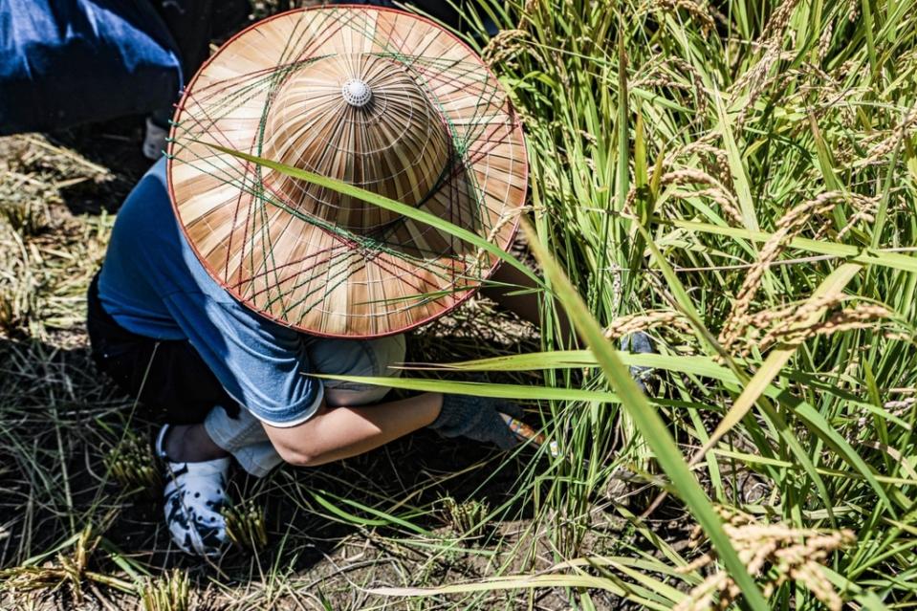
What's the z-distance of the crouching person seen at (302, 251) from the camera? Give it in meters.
1.58
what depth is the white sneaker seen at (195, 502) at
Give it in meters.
1.84
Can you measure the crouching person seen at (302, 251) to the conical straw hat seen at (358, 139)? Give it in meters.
0.16
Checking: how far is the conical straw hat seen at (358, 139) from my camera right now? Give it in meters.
1.51
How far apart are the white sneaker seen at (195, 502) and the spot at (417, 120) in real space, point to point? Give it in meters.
0.65
